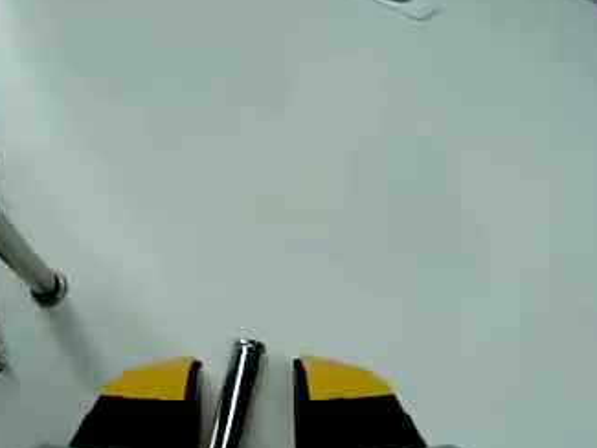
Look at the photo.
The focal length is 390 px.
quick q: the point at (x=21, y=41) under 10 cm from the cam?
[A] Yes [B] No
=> [B] No
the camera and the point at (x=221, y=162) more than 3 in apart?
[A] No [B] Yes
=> [B] Yes
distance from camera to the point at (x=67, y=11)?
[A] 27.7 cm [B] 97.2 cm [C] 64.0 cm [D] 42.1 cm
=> [A] 27.7 cm
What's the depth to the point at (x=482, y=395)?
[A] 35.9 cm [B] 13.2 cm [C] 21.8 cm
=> [B] 13.2 cm
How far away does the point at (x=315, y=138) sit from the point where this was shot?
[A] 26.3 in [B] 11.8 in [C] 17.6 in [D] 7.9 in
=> [D] 7.9 in
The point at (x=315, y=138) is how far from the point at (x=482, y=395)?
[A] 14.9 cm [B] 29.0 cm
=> [A] 14.9 cm
